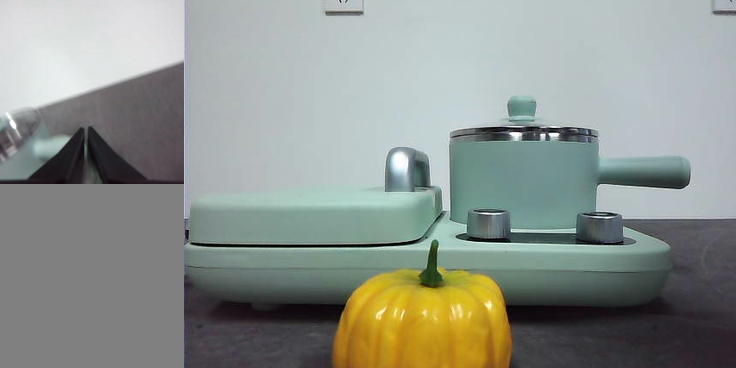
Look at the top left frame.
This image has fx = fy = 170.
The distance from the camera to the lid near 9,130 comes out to 0.321 m.
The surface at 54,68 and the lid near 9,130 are 0.474 m apart.
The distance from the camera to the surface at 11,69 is 0.781 m.
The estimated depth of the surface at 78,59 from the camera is 0.734 m.
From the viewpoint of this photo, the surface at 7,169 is 0.254 m away.
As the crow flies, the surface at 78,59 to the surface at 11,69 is 0.317 m.
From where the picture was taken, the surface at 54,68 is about 0.759 m away.
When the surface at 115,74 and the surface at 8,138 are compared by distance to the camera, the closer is the surface at 8,138.
